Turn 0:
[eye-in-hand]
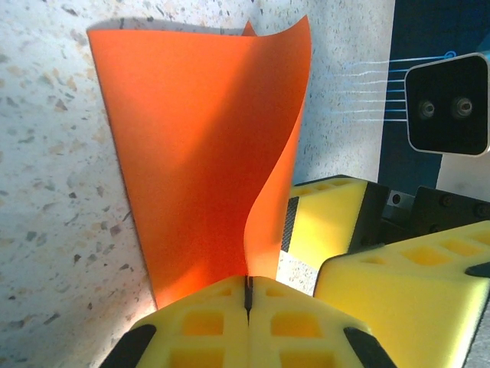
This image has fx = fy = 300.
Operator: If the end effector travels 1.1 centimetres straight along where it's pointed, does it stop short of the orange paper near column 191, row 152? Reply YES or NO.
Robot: YES.
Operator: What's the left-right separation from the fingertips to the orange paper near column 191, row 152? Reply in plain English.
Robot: 1.9 centimetres to the left to line up with the orange paper near column 191, row 152.
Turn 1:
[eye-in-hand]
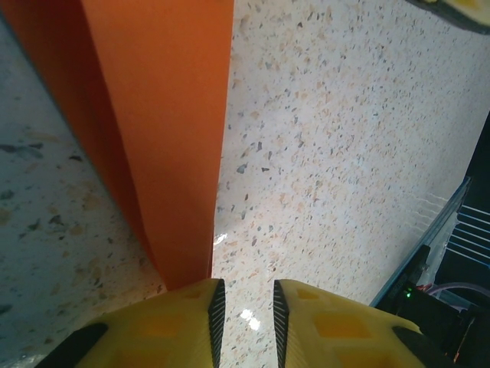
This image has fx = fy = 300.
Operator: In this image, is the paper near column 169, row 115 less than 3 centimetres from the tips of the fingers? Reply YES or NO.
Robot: NO.
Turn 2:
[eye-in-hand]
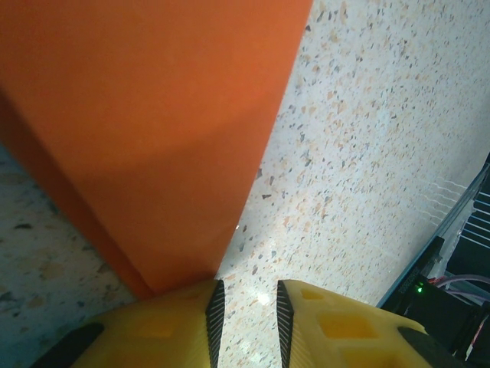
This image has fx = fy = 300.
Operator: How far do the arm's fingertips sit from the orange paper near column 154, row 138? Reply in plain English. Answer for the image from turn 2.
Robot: Estimated at 5.8 centimetres.
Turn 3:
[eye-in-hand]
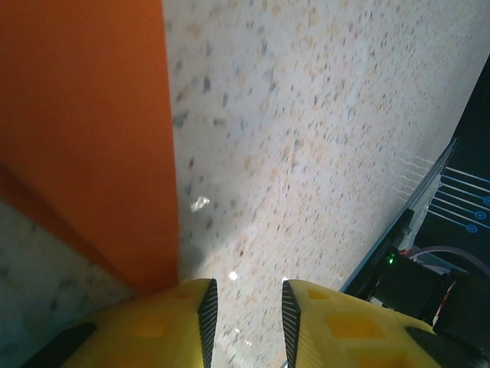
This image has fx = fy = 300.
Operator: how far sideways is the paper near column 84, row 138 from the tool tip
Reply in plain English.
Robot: My estimate is 2.8 centimetres to the left.
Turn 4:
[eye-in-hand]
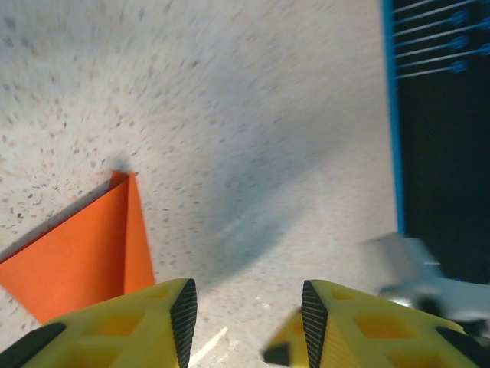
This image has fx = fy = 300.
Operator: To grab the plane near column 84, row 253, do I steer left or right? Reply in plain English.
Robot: From what I can see, left.
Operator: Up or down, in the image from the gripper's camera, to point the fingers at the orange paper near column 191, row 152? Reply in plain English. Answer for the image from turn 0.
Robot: Up, toward the orange paper near column 191, row 152.
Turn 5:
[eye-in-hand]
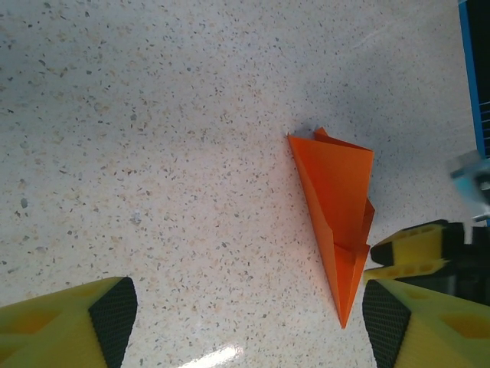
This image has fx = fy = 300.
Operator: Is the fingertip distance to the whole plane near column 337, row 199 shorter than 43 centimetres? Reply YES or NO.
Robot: YES.
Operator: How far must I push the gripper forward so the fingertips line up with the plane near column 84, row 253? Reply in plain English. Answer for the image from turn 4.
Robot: The plane near column 84, row 253: 6.4 centimetres.
